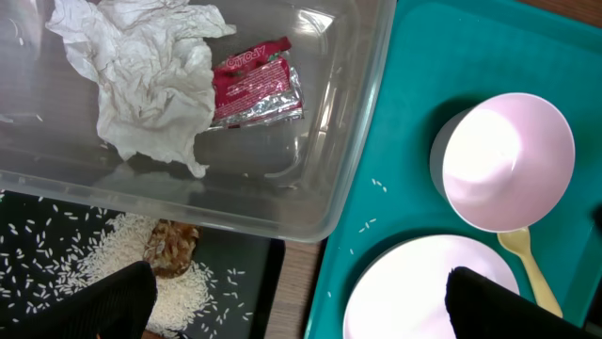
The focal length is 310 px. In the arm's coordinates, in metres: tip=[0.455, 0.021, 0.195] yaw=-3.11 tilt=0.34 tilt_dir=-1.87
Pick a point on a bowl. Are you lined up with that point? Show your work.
Bowl: pixel (502, 151)
Where the gripper would land: (277, 177)
Offset right in the image ≈ 0.226 m
Offset up in the image ≈ 0.027 m
Image right, in the arm's axes = (cos(yaw), sin(yaw)) = (cos(-3.11), sin(-3.11)) = (-1.000, -0.032)
Image up, in the arm's axes = (-sin(yaw), cos(yaw)) = (0.032, -1.000)
Move = offset right × image right + offset up × image up = 0.226 × (-1.000, -0.032) + 0.027 × (0.032, -1.000) = (-0.225, -0.034) m
New position = tip + move = (0.455, 0.021) + (-0.225, -0.034) = (0.230, -0.013) m
Length of the move = √((-0.225)² + (-0.034)²) = 0.228 m
Lined up (within 0.02 m)? 0.228 ≥ 0.02, so no
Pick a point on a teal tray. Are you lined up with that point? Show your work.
Teal tray: pixel (477, 48)
Where the gripper would land: (277, 177)
Offset right in the image ≈ 0.191 m
Offset up in the image ≈ 0.125 m
Image right, in the arm's axes = (cos(yaw), sin(yaw)) = (cos(-3.11), sin(-3.11)) = (-1.000, -0.032)
Image up, in the arm's axes = (-sin(yaw), cos(yaw)) = (0.032, -1.000)
Move = offset right × image right + offset up × image up = 0.191 × (-1.000, -0.032) + 0.125 × (0.032, -1.000) = (-0.187, -0.131) m
New position = tip + move = (0.455, 0.021) + (-0.187, -0.131) = (0.268, -0.110) m
Length of the move = √((-0.187)² + (-0.131)²) = 0.228 m
Lined up (within 0.02 m)? 0.228 ≥ 0.02, so no
